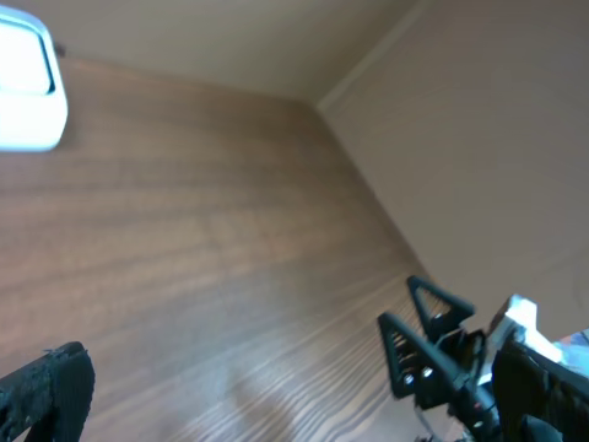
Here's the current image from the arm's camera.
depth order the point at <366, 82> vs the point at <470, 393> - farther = point at <366, 82>
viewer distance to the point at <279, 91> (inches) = 37
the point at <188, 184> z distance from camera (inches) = 23
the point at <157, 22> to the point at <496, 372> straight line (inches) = 26
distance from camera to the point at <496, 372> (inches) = 4
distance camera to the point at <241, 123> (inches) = 31
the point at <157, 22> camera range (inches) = 24
